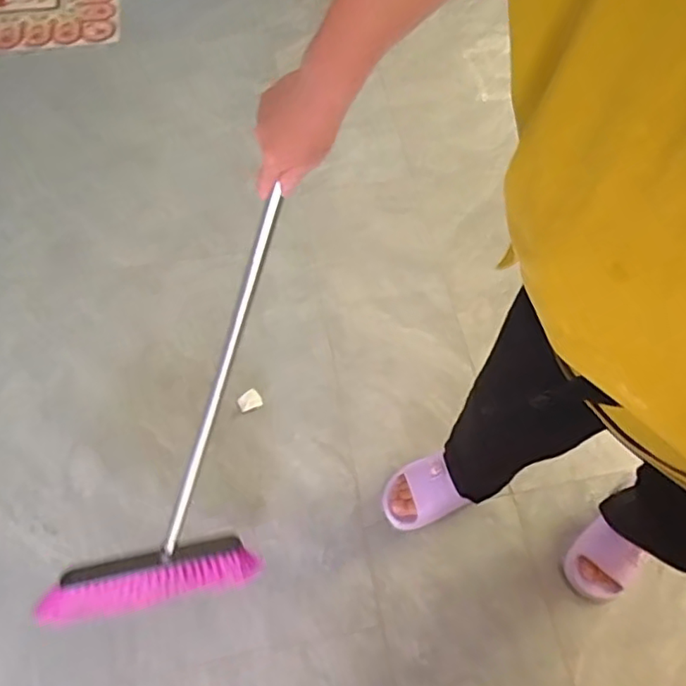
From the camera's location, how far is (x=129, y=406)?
1.187 m

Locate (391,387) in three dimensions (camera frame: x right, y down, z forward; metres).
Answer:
(0.102, 0.086, 1.201)

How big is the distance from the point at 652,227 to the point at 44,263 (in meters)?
1.348

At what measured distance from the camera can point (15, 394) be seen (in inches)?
44.84

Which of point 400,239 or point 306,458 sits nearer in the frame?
point 306,458

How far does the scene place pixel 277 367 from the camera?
118.5cm

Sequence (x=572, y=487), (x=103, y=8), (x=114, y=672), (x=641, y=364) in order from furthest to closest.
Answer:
(x=103, y=8) → (x=572, y=487) → (x=114, y=672) → (x=641, y=364)

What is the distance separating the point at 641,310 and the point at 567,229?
0.050 metres

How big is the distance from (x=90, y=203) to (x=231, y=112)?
43.6 cm

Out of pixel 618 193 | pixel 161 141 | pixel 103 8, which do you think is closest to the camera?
pixel 618 193

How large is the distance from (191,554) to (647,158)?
2.947 feet

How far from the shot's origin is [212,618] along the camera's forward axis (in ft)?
3.374

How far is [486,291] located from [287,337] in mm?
455

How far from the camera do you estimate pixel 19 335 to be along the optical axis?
118.9 centimetres

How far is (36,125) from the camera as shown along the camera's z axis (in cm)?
135.3

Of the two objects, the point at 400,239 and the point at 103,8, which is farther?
the point at 103,8

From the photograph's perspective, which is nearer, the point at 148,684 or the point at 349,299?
the point at 148,684

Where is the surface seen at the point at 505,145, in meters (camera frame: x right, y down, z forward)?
(0.377, -0.462, 1.266)

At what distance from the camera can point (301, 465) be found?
112.7 centimetres

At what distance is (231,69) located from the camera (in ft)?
4.949

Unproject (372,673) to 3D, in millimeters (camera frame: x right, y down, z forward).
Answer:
(48, 531, 1001)

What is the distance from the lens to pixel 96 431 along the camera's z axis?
115.1 centimetres

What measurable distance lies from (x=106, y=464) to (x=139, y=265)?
0.462 metres
